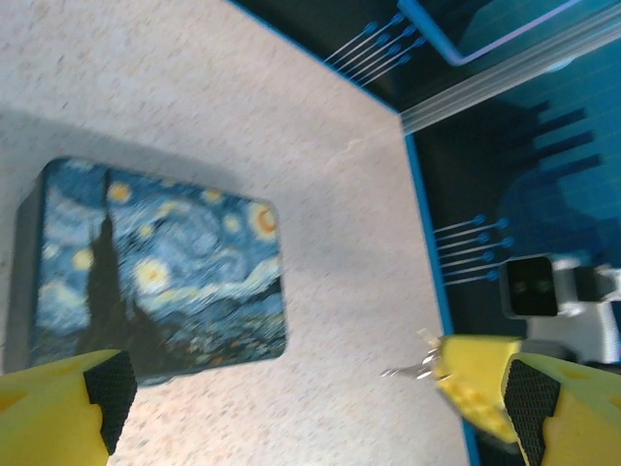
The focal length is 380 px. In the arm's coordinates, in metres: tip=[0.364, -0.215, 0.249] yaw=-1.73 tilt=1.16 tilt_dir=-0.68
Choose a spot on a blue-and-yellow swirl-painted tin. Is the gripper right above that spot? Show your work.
Blue-and-yellow swirl-painted tin: at (155, 267)
Spot straight below the gripper: (32, 391)
Offset right in the image ≈ 0.027 m
Offset up in the image ≈ 0.072 m
Image right, in the arm's axes = (cos(yaw), sin(yaw)) = (cos(-1.73), sin(-1.73)) = (-0.159, -0.987)
Image up, in the arm's axes = (-sin(yaw), cos(yaw)) = (0.987, -0.159)
Move = offset right × image right + offset up × image up = 0.027 × (-0.159, -0.987) + 0.072 × (0.987, -0.159) = (0.067, -0.038) m
Goal = tip + move = (0.364, -0.215) + (0.067, -0.038) = (0.431, -0.253) m
Length of the move = √(0.067² + (-0.038)²) = 0.077 m
Lined up (within 0.02 m)? 0.077 ≥ 0.02, so no
